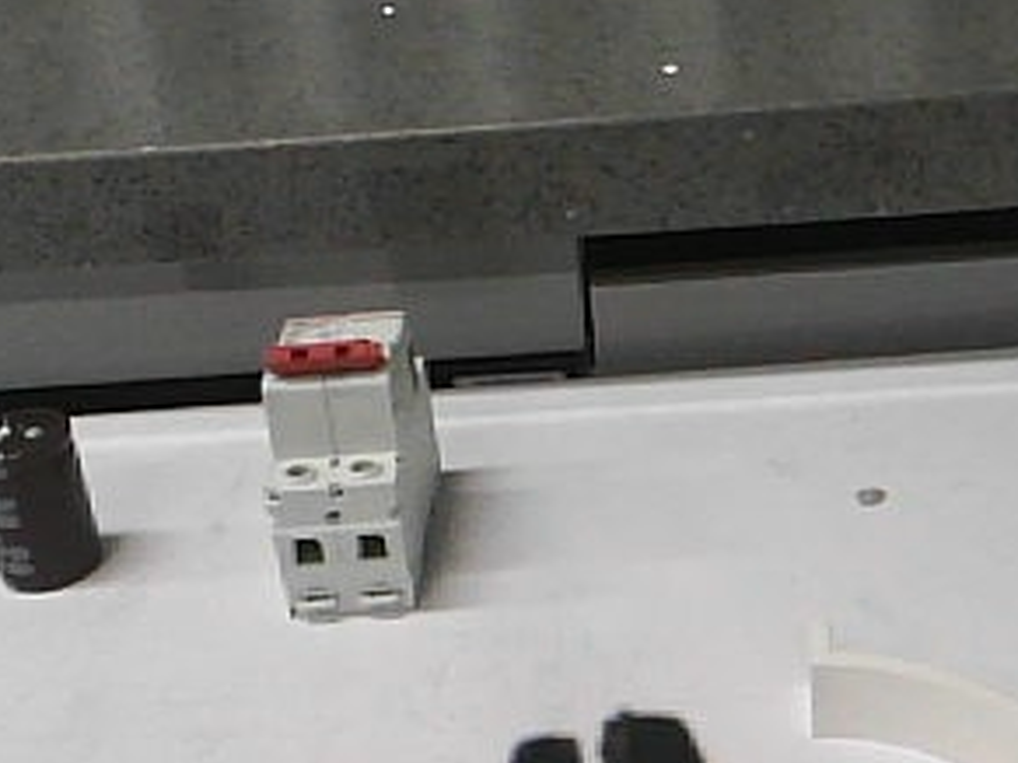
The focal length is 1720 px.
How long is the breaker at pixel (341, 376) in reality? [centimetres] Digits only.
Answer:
8.3
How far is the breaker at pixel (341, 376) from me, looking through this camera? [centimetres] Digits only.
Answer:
46.2
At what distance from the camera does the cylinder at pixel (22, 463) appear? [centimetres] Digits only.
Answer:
48.7
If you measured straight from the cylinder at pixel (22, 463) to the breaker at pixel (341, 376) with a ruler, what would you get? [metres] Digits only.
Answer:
0.099
